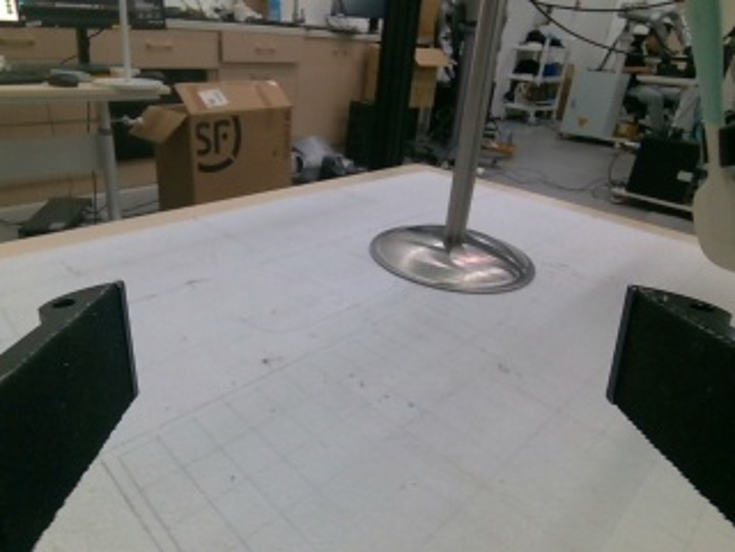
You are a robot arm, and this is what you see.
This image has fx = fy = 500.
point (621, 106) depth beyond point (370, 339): 12.4 ft
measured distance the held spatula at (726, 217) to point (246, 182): 5.7 ft
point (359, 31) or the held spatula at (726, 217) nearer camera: the held spatula at (726, 217)
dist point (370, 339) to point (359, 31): 10.7 ft
